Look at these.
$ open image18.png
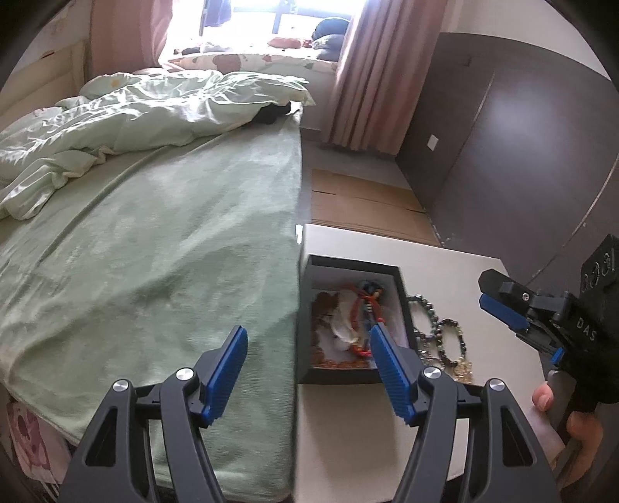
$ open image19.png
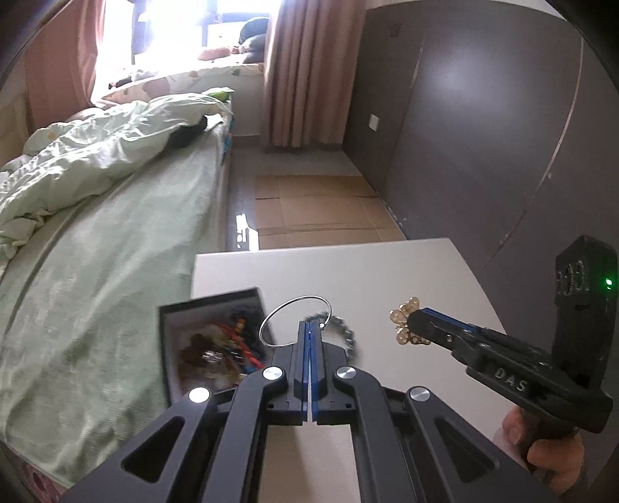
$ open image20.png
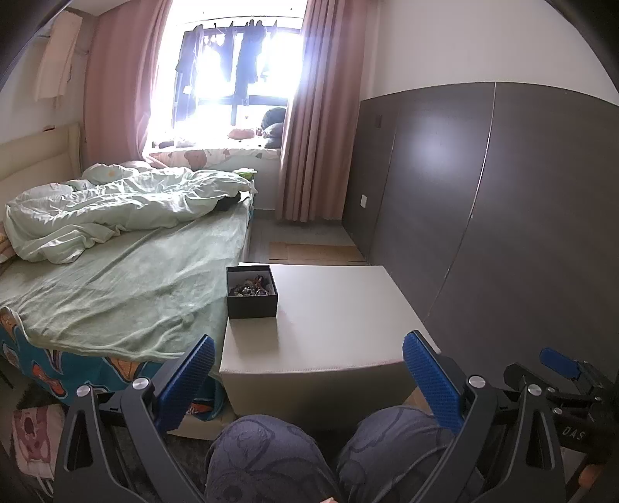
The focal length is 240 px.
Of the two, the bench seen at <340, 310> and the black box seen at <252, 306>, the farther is the bench.
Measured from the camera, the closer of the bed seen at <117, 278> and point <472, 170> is the bed seen at <117, 278>.
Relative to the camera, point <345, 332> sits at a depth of 48.1 cm.
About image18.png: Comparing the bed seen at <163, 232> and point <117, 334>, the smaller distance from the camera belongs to point <117, 334>.
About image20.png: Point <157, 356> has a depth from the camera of 34.4 cm.
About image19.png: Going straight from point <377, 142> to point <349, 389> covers 139.4 cm.
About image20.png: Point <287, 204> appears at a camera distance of 196.1 cm.
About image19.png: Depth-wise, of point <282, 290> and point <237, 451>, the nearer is point <237, 451>.
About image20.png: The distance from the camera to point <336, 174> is 188.6 cm.
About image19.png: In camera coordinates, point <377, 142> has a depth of 119.5 cm.
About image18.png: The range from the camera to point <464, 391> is 6.4 cm.
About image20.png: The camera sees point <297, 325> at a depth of 48.6 cm.
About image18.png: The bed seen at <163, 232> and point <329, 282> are 24.1 cm apart.
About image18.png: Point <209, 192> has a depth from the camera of 36.5 cm.
